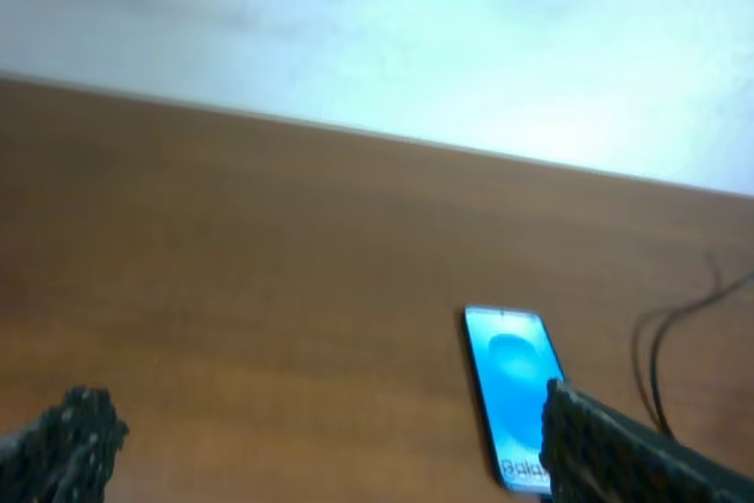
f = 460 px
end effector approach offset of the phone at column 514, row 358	23 cm.
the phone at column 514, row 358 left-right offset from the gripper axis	15 cm to the right.
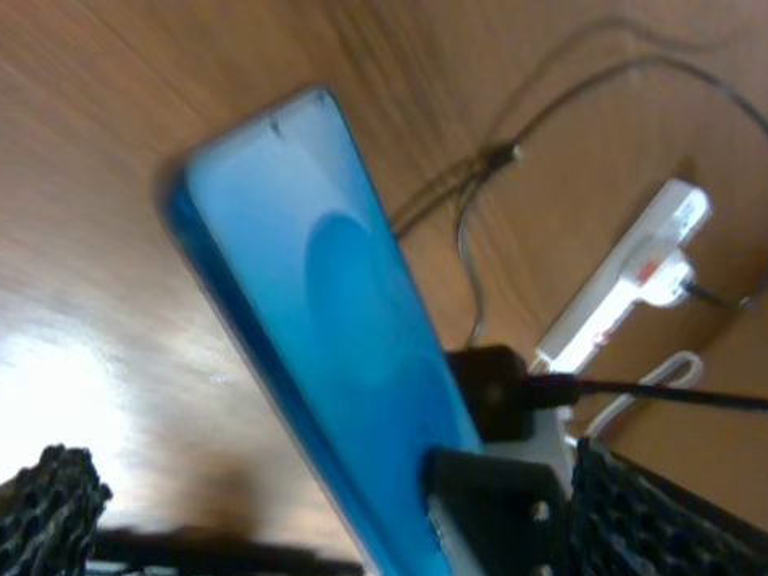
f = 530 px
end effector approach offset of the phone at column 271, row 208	3 cm.
